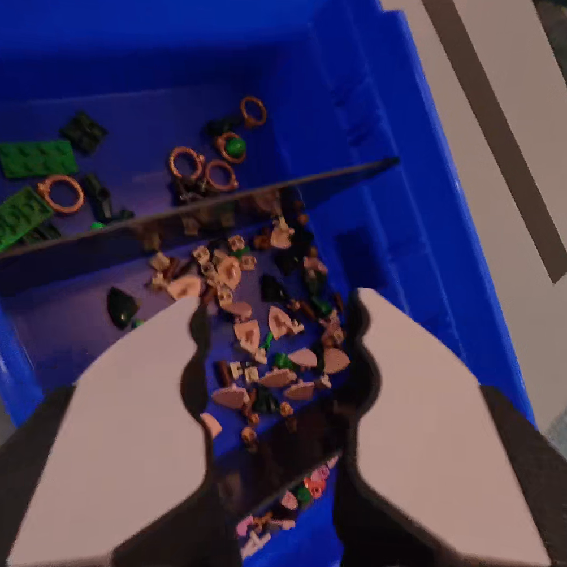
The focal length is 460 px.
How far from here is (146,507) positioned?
2.54 inches

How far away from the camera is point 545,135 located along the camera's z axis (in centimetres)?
49.7

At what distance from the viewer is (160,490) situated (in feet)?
0.220

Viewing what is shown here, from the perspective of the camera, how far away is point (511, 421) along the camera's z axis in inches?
3.20

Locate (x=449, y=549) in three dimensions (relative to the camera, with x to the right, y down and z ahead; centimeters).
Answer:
(2.3, 3.7, 5.9)

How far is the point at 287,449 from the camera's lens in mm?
214

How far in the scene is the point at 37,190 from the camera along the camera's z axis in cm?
21.7

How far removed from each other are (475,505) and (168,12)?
22.3 cm

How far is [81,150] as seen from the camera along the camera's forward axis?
23.4cm

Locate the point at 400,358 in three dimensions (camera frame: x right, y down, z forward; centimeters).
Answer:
(2.5, 1.7, 9.8)

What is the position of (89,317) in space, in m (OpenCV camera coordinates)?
(-0.095, 0.019, 0.220)

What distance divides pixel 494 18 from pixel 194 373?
0.532 m

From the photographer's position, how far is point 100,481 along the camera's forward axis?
0.069 m

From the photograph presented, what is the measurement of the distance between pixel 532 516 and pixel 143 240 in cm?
17.5

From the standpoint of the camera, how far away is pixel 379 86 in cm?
24.4
